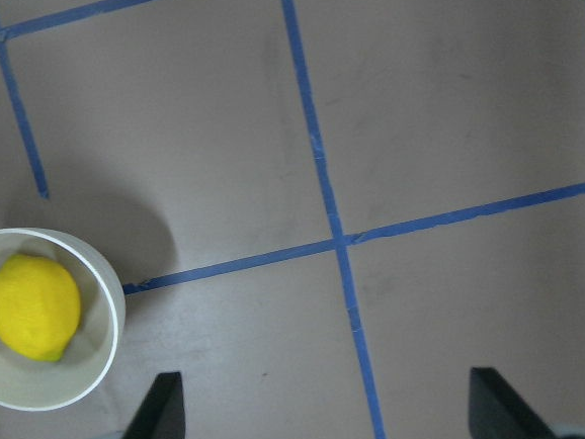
[request] Estimate the distance that separates the spot at 571,427 and the spot at 332,386. I need it in centimetres. A rough figure will do.
[reply] Straight-line distance, the spot at 571,427 to the spot at 332,386: 23 cm.
[request] At what distance from the camera does the spot at 565,187 appear? I need it in centimetres. A rough figure will do.
[reply] The range from the camera to the spot at 565,187 is 40 cm.
[request] In the actual world, the spot at 551,156 is how far from the spot at 565,187? I need it in centimetres. A rough figure will do.
[reply] In the real scene, the spot at 551,156 and the spot at 565,187 are separated by 3 cm, point to point.
